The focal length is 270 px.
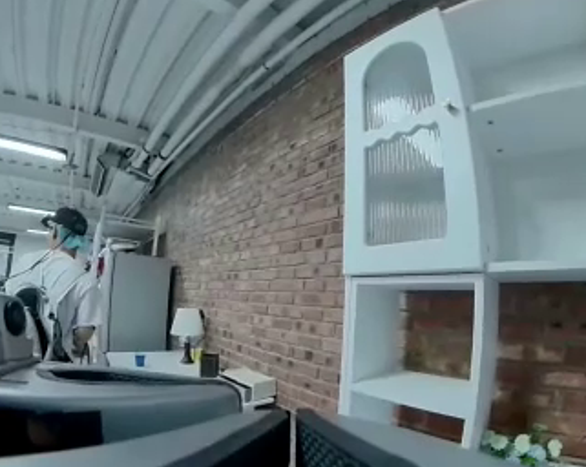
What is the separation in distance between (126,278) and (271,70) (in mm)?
1828

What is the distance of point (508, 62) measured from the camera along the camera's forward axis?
2.027ft

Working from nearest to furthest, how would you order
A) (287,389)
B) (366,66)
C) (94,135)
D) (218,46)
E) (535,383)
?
1. (535,383)
2. (366,66)
3. (287,389)
4. (218,46)
5. (94,135)

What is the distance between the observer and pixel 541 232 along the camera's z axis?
0.52 m

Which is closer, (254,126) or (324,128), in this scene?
(324,128)

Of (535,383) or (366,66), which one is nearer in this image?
(535,383)

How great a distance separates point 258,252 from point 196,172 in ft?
4.41

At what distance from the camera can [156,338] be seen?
2.03 metres

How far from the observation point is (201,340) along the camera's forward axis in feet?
5.60

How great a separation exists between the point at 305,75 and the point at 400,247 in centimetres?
132.3

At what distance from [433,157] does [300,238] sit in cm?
77.3

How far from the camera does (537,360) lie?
0.50m

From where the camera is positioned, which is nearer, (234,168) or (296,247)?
(296,247)

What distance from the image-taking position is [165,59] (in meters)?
1.91

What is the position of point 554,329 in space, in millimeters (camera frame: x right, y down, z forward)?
(640, 211, 490)

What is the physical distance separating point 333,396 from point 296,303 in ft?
1.38

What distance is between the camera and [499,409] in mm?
523

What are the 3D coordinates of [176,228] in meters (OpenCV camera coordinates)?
(-1.104, -0.061, 2.519)

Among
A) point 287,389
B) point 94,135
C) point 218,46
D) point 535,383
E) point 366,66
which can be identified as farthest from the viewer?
point 94,135

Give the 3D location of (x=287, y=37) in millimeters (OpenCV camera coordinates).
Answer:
(-36, -1146, 1470)

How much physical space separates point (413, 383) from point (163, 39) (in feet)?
8.02

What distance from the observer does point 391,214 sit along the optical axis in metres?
0.57

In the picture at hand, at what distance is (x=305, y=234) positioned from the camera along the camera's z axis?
1.21 meters
